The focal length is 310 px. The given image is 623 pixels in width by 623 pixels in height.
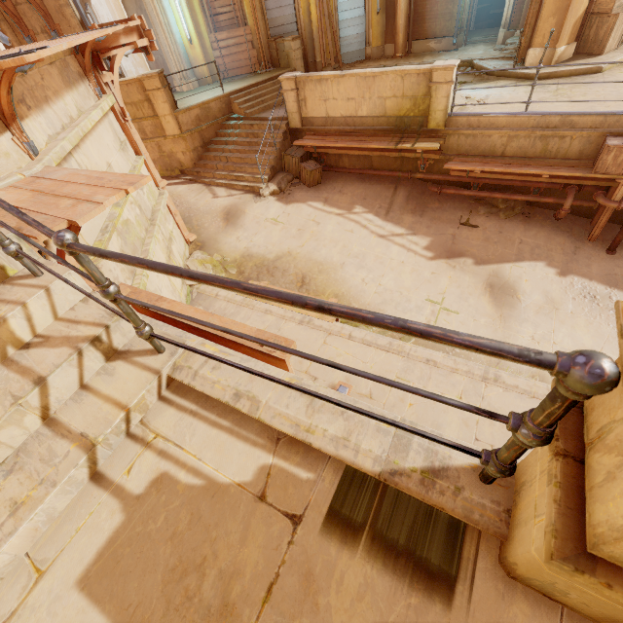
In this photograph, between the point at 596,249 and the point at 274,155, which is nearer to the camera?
the point at 596,249

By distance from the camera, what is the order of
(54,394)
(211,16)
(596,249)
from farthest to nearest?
1. (211,16)
2. (596,249)
3. (54,394)

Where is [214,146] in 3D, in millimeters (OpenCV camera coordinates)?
(-3768, -6418, 12117)

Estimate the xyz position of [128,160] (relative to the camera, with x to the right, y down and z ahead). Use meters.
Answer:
(-4.11, -3.41, 7.02)

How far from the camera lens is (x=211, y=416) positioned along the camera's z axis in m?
1.99

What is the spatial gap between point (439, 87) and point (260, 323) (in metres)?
7.84

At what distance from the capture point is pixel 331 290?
8.26 m

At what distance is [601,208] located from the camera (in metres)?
8.36

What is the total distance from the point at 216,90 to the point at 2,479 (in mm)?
14756

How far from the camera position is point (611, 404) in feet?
2.70

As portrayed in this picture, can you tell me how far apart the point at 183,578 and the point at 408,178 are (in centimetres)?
1105

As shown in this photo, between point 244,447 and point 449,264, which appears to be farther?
point 449,264

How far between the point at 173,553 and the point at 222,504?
289 mm

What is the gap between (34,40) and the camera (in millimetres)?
10172

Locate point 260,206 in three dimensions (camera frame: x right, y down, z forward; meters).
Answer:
(-1.73, -3.53, 10.52)

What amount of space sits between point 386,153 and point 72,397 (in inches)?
406

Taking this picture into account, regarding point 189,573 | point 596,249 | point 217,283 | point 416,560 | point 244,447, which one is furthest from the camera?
point 596,249

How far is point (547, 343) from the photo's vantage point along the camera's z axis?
7172 mm

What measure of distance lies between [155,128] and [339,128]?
267 inches

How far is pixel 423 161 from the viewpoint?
31.8ft

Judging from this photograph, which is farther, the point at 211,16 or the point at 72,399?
the point at 211,16

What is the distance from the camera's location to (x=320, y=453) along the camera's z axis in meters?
1.74

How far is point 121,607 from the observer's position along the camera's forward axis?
4.64 ft
